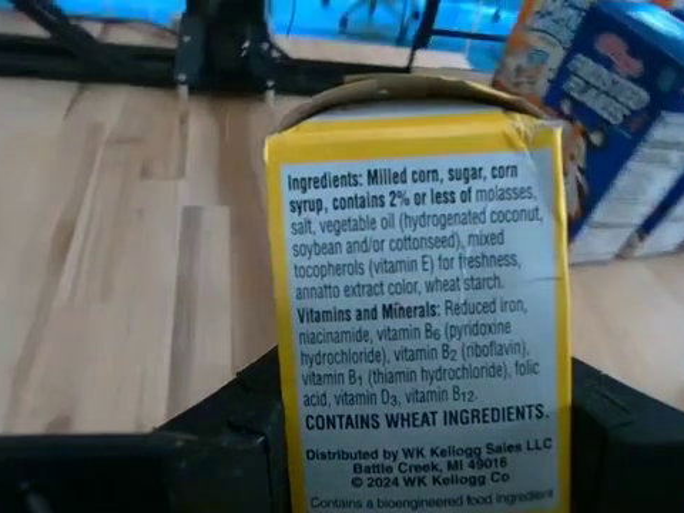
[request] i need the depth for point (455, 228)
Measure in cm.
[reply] 6.4 cm
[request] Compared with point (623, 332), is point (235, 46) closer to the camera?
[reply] no
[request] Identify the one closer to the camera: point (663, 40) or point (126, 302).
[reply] point (663, 40)
